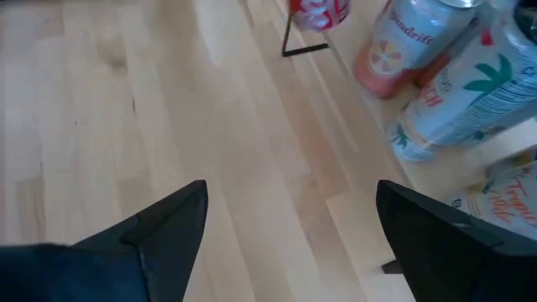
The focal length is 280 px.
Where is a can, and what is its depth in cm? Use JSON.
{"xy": [317, 13], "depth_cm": 28.2}
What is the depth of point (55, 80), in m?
0.45
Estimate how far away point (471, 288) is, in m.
0.06
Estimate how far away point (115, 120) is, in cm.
43.2
